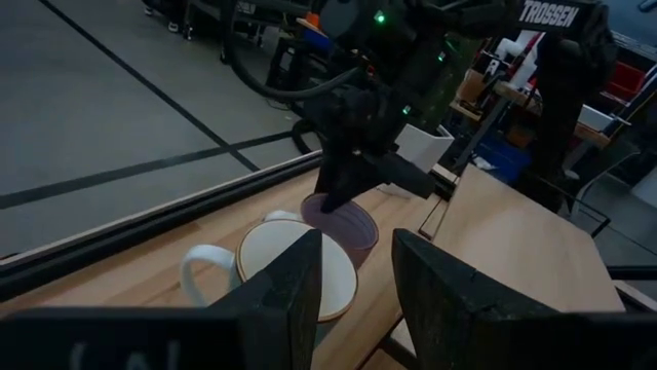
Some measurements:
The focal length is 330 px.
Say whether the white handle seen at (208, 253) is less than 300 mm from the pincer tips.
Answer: Yes.
